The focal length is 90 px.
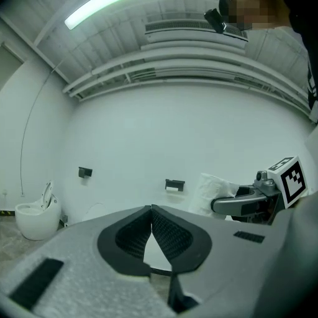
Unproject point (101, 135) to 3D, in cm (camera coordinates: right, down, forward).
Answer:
(-83.1, -34.6, 119.2)

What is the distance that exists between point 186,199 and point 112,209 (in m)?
0.812

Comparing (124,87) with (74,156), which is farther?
(124,87)

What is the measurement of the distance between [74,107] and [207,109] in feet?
8.719

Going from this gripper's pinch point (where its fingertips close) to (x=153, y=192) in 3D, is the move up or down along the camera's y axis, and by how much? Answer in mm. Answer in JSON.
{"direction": "down", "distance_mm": 280}

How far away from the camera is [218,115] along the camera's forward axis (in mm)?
1040

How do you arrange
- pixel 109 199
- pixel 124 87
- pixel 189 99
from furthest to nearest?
pixel 124 87, pixel 189 99, pixel 109 199

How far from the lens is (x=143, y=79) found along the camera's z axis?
1.278 m

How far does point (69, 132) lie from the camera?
4.475 feet

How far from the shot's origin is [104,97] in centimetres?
144.5

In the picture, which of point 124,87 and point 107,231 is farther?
point 124,87

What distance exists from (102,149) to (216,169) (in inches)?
54.69

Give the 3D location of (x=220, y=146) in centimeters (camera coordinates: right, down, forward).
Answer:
(67.1, -12.9, 93.9)

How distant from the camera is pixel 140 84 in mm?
1267

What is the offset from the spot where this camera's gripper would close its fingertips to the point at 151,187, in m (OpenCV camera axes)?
(-0.069, 0.234, 0.816)

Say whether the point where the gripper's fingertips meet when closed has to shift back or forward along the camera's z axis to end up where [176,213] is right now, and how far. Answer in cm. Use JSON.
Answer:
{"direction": "back", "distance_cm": 2.3}

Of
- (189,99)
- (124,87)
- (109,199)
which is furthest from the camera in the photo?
(124,87)

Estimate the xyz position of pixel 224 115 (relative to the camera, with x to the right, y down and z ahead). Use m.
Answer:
(0.841, -0.538, 1.027)

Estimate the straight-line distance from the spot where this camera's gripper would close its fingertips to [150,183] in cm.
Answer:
85.2

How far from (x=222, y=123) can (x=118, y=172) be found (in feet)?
4.481

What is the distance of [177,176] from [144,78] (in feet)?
5.238

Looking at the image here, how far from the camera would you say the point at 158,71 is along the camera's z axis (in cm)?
113.5

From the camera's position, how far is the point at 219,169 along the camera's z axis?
0.881 m

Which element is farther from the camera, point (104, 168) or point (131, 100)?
point (131, 100)

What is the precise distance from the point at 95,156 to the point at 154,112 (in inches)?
39.49

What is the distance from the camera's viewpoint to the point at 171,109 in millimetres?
1142

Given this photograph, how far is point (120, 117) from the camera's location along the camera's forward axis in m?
1.223
